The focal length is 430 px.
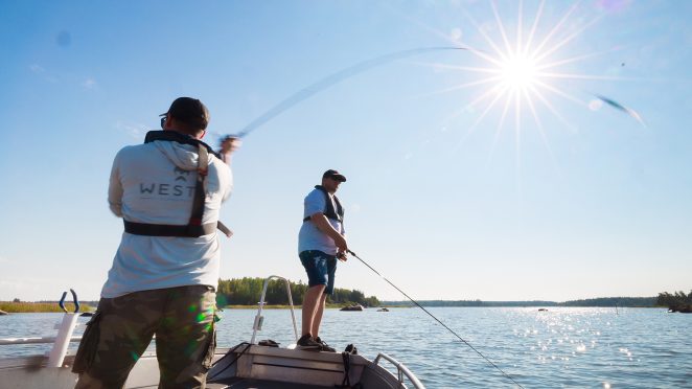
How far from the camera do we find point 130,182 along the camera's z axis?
6.77 feet

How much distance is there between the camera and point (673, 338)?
29328 millimetres

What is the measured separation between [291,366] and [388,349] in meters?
15.1

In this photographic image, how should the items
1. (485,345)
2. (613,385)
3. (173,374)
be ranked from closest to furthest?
(173,374) → (613,385) → (485,345)

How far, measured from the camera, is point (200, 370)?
2.07 m

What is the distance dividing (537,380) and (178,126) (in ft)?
44.1

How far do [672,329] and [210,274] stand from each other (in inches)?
1981

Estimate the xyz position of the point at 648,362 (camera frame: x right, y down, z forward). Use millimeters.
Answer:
(12033, 6671, 16953)

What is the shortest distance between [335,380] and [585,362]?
54.9 ft

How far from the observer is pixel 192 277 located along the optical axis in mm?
2061

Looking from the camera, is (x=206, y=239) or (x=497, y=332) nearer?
(x=206, y=239)

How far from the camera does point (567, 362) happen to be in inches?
660

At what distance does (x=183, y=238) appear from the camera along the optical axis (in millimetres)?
2084

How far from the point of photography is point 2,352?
16.1 metres

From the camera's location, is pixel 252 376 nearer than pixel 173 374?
No

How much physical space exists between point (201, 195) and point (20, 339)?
2417mm

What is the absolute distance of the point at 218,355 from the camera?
4844mm

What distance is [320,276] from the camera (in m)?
4.76

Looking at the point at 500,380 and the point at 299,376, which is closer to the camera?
the point at 299,376

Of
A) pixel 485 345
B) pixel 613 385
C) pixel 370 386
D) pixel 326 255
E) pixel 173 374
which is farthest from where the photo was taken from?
pixel 485 345

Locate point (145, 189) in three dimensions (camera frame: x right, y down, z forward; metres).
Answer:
(-0.96, -0.02, 2.05)

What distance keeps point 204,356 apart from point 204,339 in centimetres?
9

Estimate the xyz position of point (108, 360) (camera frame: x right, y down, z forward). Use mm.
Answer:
(-1052, 733, 1886)
